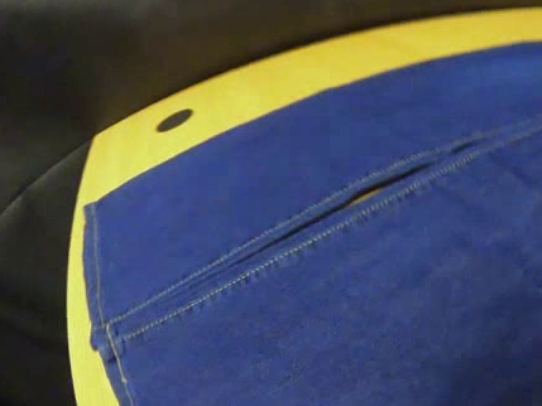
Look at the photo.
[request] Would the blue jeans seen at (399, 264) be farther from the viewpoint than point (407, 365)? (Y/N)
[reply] Y
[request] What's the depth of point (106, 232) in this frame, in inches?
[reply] About 13.7 in from the camera.
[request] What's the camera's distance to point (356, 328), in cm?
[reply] Looks like 18.3 cm.
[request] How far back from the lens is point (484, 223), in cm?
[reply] It's roughly 20.7 cm from the lens.
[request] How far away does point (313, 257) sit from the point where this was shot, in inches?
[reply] 9.0 in or so.
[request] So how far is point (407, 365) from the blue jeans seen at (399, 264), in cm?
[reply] Roughly 6.6 cm in a straight line.
